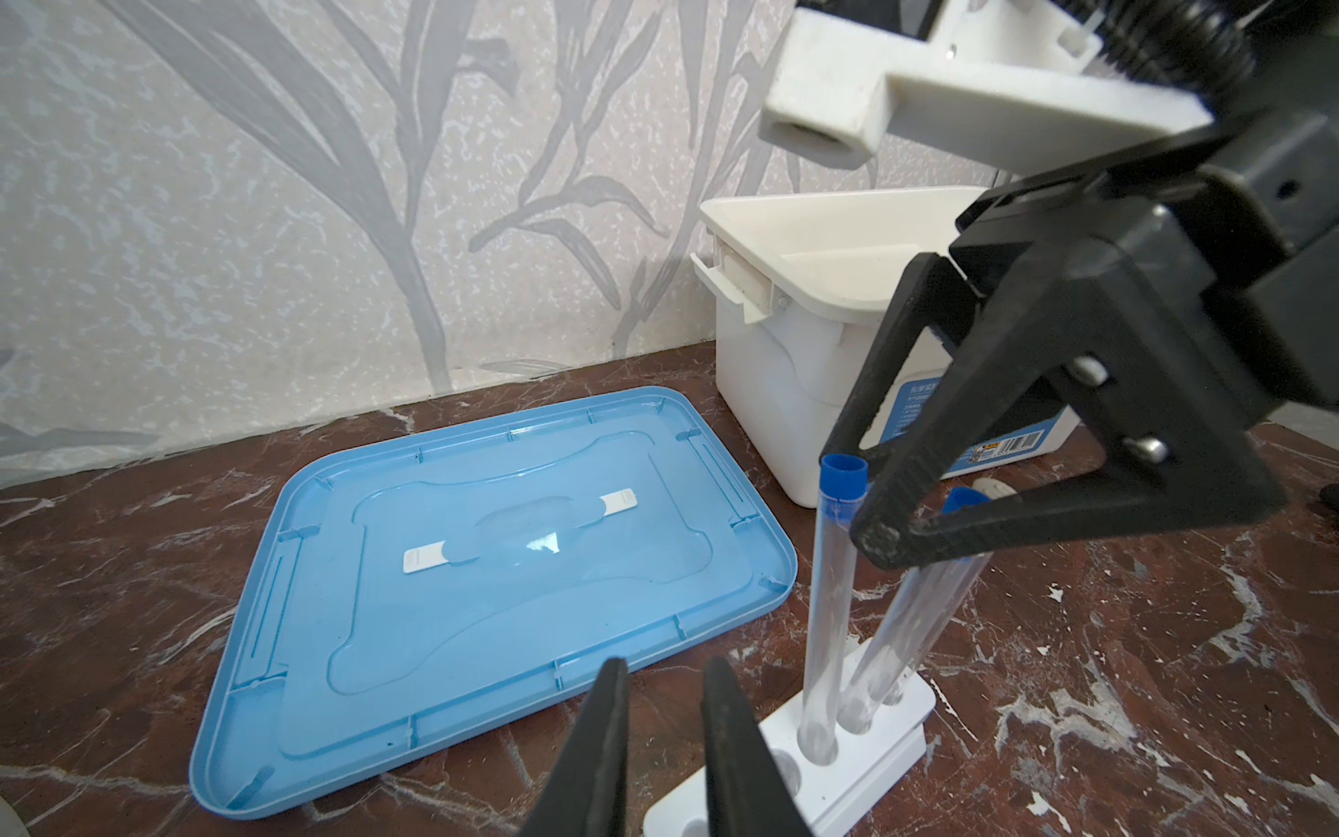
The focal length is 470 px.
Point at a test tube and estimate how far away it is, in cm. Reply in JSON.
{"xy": [844, 475], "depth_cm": 16.0}
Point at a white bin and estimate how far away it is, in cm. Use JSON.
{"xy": [778, 300], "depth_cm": 30.4}
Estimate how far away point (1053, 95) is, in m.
0.101
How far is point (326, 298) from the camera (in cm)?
43.7
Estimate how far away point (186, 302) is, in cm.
39.6
